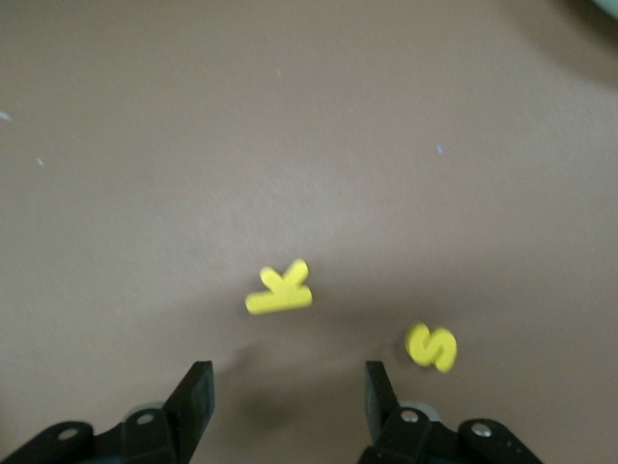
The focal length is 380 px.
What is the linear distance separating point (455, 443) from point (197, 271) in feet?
0.47

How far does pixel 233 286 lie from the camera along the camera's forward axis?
0.648ft

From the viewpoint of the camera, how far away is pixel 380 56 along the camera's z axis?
0.21 m

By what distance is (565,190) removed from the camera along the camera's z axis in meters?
0.20

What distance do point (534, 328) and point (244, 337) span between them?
15.4 cm

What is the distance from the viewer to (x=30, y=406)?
192mm

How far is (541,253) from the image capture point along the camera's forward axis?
7.92 inches

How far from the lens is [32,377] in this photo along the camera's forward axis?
0.632 ft

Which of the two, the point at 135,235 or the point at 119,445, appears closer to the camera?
the point at 119,445

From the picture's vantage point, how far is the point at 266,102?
20.4 cm

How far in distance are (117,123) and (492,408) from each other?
0.25m

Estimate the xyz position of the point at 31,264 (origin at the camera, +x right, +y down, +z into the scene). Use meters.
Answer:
(-0.149, 0.015, 0.197)

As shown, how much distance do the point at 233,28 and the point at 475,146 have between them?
0.15 m

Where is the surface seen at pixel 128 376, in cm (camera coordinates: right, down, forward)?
(-9.5, 7.3, 19.3)

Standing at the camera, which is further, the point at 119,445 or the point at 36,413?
the point at 36,413

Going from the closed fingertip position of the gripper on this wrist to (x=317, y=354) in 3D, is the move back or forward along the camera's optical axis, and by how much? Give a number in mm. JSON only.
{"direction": "forward", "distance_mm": 31}

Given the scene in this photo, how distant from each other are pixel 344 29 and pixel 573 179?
0.15m

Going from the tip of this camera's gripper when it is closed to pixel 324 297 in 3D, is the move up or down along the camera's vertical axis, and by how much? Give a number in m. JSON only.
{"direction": "up", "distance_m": 0.030}

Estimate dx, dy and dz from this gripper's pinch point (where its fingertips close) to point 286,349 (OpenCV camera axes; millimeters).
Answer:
(-3, -3, 31)

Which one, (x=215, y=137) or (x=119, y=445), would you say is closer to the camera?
(x=119, y=445)

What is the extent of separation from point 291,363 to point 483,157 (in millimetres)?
152

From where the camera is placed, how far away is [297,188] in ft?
0.66

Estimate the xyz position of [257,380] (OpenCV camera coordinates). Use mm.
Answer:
(-28, 75, 194)

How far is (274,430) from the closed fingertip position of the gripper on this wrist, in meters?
0.05

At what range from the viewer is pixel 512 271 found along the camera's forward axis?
0.20 m
